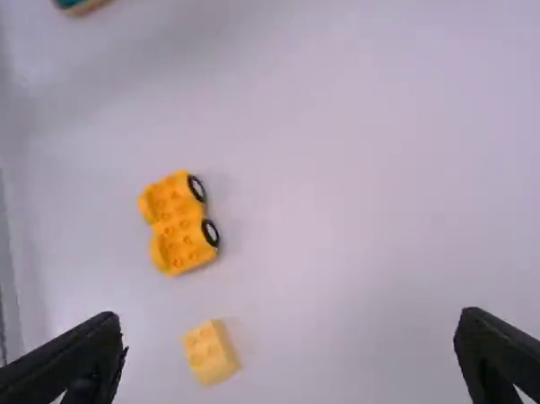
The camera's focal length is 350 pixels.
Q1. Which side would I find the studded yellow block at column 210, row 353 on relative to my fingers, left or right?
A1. left

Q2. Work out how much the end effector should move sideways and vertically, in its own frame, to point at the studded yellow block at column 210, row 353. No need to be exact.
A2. left 7 centimeters; down 17 centimeters

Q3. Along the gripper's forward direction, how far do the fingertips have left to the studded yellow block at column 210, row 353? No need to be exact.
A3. about 13 centimeters

